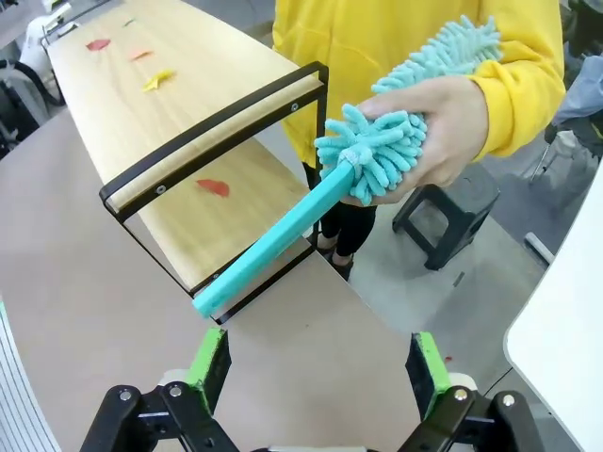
depth from camera for point 268,357
(in inches) About 19.5 inches.
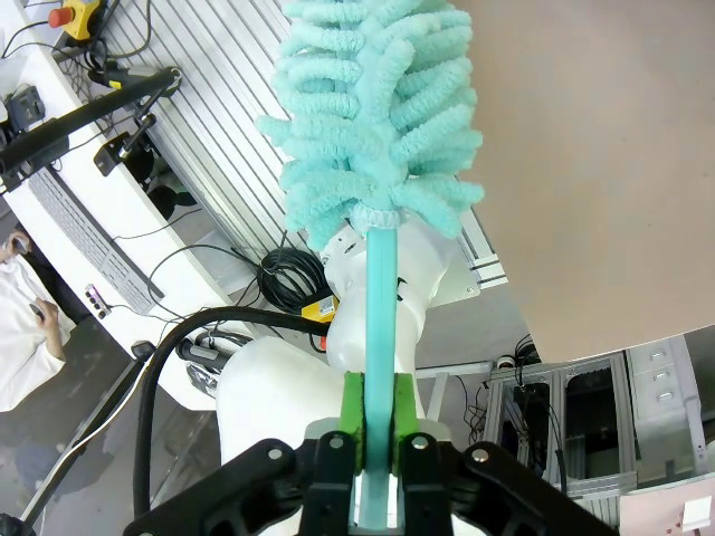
depth from camera for point 661,249
(in inches) About 14.0 inches.
